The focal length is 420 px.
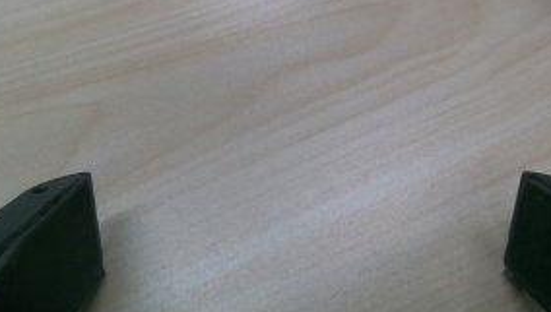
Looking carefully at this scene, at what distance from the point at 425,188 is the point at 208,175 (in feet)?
0.194

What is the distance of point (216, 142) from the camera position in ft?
0.389

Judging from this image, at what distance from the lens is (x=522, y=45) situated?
14.1 centimetres

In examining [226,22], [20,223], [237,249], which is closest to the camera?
[20,223]

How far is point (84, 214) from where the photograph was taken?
81 millimetres

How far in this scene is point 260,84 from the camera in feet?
0.422

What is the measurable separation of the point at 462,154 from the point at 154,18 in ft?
0.345

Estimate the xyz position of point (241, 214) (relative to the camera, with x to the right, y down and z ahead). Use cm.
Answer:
(-0.9, 1.5, 10.9)

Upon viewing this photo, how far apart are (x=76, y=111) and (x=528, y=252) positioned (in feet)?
0.385

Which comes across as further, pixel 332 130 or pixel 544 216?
pixel 332 130

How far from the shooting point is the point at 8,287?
0.195 ft

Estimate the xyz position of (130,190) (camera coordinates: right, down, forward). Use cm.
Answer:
(-3.9, 0.9, 11.1)

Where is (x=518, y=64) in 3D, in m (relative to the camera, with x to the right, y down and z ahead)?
(0.078, -0.029, 0.137)

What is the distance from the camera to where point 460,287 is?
10.4 centimetres

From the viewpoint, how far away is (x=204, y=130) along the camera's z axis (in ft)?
0.394

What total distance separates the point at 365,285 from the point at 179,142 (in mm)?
62

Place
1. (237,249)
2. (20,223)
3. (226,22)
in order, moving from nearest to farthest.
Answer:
(20,223) → (237,249) → (226,22)

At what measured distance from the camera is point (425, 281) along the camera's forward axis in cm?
10.4

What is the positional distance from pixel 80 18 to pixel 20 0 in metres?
0.023

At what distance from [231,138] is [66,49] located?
0.204 feet

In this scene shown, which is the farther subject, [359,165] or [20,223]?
[359,165]

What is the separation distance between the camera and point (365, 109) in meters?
0.126

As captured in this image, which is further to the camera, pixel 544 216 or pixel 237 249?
pixel 237 249
